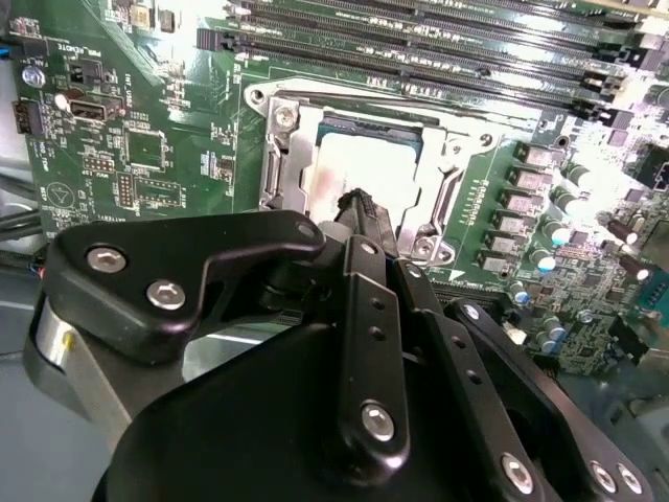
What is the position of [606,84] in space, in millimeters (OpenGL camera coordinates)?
(100, 60, -149)

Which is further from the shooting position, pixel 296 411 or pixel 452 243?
pixel 452 243

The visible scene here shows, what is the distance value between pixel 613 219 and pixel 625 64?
0.235ft

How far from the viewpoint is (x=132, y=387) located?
0.220ft

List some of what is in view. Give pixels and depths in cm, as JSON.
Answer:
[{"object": "socket", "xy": [361, 173], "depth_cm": 17.1}, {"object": "green circuit board", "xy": [136, 157], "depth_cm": 17.8}]

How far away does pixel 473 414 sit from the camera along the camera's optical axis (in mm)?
75

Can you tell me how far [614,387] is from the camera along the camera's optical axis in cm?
22.6

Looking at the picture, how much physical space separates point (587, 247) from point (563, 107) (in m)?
0.071

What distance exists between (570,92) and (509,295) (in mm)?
96

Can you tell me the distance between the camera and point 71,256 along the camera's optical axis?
0.071 m

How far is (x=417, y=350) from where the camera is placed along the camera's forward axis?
10.0 centimetres

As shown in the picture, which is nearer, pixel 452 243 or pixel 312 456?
pixel 312 456

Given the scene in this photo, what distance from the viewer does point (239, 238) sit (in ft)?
0.322

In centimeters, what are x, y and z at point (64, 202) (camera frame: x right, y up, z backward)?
(-12.4, 2.1, -19.0)

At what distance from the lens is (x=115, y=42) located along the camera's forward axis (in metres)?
0.156

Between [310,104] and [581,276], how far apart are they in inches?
6.10

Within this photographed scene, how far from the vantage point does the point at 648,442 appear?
0.570 ft

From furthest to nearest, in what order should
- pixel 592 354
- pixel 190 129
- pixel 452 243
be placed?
1. pixel 592 354
2. pixel 452 243
3. pixel 190 129
